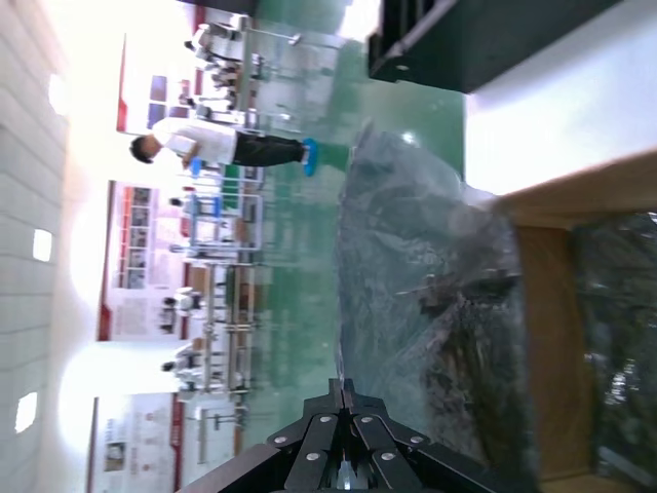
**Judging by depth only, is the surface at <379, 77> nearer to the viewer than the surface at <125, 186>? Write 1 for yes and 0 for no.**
1

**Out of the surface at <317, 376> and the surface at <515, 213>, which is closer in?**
The surface at <515, 213>

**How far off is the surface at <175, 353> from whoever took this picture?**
Roughly 5.83 m

